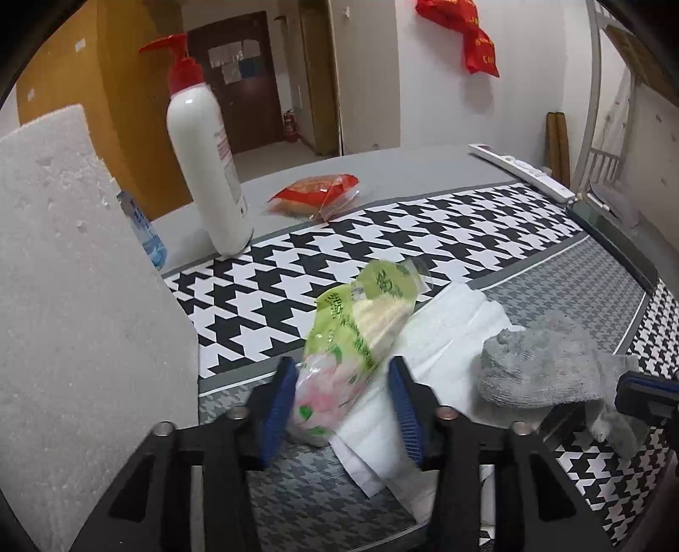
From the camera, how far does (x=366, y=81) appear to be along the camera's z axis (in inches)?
42.49

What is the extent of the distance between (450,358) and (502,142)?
5.823 ft

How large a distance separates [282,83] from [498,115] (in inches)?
110.43

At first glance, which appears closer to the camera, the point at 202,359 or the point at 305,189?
the point at 202,359

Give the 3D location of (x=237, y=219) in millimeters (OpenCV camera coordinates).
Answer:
(-85, -62, 196)

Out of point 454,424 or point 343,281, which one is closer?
point 454,424

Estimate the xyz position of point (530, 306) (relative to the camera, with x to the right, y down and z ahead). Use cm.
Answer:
(13.4, 0.8, 14.9)

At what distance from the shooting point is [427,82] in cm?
87.0

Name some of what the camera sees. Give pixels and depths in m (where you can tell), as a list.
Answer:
- red snack packet [315, 193]: 0.227 m
- folded white towel [445, 336]: 0.134 m
- grey sock [539, 365]: 0.090 m
- green snack packet [360, 336]: 0.107 m
- white foam slab [63, 297]
- pump bottle [203, 161]: 0.147 m

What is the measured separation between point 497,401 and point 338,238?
0.168m

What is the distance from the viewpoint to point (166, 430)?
62 mm

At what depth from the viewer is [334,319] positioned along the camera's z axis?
0.376 feet

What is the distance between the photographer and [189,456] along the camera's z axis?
0.191 feet

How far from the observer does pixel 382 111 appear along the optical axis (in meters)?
1.102

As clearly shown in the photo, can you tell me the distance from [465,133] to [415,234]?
139.4 cm

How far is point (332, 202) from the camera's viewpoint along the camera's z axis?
22.3 centimetres

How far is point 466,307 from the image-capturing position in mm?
143

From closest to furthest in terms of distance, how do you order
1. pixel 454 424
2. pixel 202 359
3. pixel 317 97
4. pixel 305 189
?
pixel 454 424 → pixel 202 359 → pixel 305 189 → pixel 317 97
